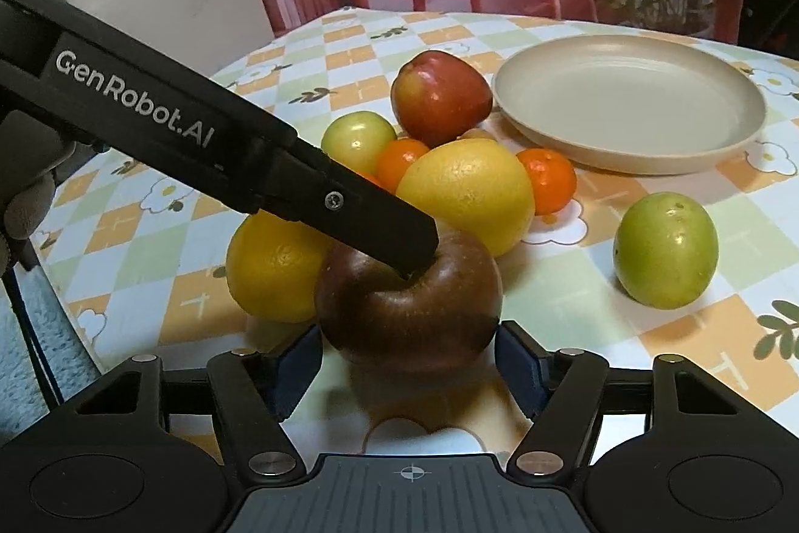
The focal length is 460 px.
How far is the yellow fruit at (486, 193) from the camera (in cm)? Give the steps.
Physical span ~ 5.4 cm
Edges: (424, 155), (531, 221)
Span in pixels = sqrt((531 - 424)**2 + (221 - 155)**2) = 126 px
Distance = focal length * physical span / span in pixels = 460 * 5.4 / 126 = 19.7 cm
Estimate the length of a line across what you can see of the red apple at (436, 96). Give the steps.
Physical span ~ 5.8 cm
Edges: (398, 122), (476, 70)
Span in pixels = sqrt((476 - 398)**2 + (122 - 70)**2) = 94 px
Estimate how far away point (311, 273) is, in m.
0.179
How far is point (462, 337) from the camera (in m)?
0.124
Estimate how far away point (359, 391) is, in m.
0.174
